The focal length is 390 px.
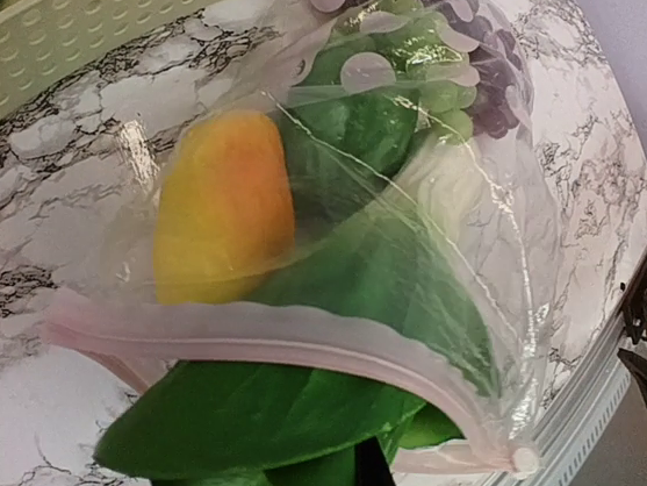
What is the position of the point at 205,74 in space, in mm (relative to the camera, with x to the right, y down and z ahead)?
(-72, -101, 215)

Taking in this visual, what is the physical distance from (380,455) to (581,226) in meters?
0.395

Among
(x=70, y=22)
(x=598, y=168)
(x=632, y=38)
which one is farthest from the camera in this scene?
(x=632, y=38)

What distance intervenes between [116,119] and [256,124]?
0.306 feet

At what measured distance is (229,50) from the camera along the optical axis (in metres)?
0.223

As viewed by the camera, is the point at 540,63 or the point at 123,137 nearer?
the point at 123,137

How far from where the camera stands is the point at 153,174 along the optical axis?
199 mm

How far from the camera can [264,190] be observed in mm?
147

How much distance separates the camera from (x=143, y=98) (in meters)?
0.199

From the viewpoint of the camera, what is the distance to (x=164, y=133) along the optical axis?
0.665 ft

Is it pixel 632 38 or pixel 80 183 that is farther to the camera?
pixel 632 38

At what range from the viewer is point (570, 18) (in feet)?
1.432

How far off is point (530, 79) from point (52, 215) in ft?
1.415

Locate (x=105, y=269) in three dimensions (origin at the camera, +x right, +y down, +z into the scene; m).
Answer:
(-0.114, 0.014, 0.183)

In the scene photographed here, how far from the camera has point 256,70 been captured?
224mm

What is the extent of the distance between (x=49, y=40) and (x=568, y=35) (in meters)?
0.581

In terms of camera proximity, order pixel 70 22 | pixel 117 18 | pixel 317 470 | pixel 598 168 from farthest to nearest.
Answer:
1. pixel 598 168
2. pixel 117 18
3. pixel 70 22
4. pixel 317 470

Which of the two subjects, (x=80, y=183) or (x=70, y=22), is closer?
(x=70, y=22)

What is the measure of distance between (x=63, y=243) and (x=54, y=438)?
0.345 feet

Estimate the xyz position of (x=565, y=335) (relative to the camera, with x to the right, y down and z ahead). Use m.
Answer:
(0.237, 0.092, 0.329)

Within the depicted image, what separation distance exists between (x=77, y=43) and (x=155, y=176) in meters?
0.085

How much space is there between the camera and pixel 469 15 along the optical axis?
0.213 meters

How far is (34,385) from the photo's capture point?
0.159 m
